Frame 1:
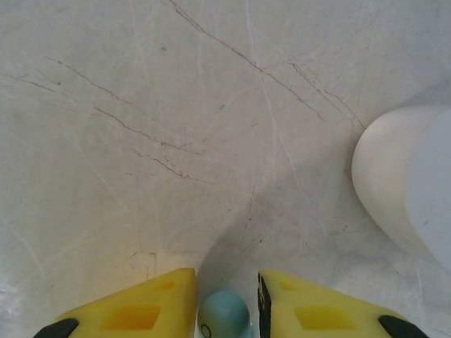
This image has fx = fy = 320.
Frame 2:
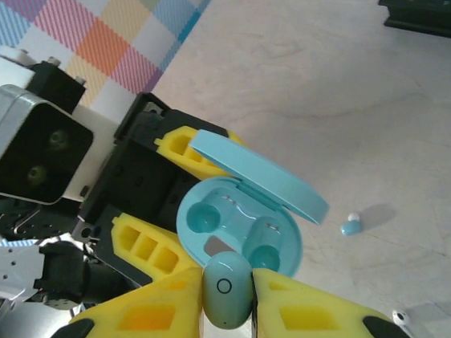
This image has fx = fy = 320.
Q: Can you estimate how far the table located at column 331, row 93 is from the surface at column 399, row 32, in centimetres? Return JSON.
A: {"answer_cm": 11.8}
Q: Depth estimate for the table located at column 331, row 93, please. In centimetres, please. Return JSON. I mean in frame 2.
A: {"answer_cm": 44.6}
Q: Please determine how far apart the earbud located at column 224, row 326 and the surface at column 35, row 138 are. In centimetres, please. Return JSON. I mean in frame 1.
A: {"answer_cm": 6.8}
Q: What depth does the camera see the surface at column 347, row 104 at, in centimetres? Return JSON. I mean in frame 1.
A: {"answer_cm": 10.2}
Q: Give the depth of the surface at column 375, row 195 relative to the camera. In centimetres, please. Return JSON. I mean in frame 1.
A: {"answer_cm": 9.7}
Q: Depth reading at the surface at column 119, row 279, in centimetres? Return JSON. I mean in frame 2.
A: {"answer_cm": 52.7}
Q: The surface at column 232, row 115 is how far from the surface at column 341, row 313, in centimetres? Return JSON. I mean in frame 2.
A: {"answer_cm": 49.3}
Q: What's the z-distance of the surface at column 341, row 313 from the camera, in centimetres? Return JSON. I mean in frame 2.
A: {"answer_cm": 6.5}
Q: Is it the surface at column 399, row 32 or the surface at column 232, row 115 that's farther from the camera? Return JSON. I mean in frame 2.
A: {"answer": "surface at column 232, row 115"}
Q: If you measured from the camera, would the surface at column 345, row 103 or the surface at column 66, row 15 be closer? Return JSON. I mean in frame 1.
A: {"answer": "surface at column 66, row 15"}
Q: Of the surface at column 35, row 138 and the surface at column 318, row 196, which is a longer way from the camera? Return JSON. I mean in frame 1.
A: {"answer": "surface at column 318, row 196"}
